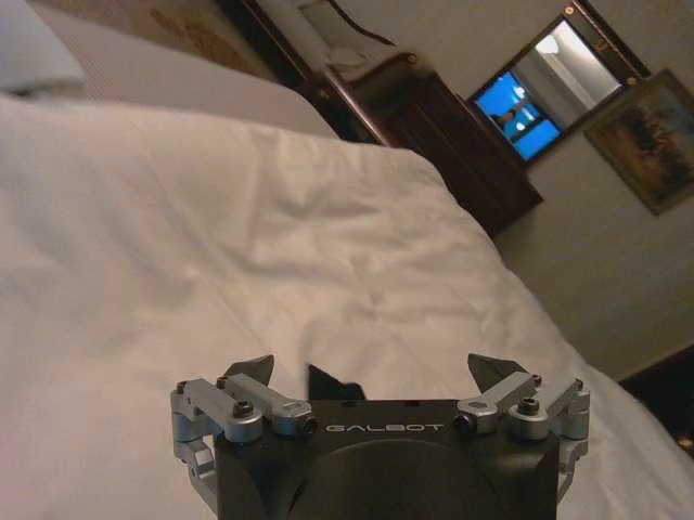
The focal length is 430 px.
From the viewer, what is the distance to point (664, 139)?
115.60 inches

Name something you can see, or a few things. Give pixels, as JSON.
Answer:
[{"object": "shirt", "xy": [326, 384]}]

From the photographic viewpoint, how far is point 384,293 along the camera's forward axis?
0.585 metres

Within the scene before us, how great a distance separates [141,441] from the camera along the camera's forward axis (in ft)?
0.749

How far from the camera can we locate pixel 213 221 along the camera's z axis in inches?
14.47

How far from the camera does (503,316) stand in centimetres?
97.4

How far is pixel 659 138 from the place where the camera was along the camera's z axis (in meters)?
2.942

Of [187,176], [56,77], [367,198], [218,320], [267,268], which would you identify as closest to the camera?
[218,320]

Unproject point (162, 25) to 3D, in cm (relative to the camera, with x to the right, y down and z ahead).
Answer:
(-94.7, -121.9, 214.7)

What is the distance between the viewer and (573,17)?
9.598ft

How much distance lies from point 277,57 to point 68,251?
3.536 m

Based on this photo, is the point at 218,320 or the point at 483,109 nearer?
the point at 218,320

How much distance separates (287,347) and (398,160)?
94.2 cm

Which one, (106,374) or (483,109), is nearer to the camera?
(106,374)

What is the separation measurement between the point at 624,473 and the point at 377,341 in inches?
29.33

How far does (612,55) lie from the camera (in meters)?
2.907

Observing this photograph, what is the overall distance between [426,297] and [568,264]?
3075 millimetres

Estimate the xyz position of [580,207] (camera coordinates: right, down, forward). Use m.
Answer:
(1.740, -0.439, 3.199)
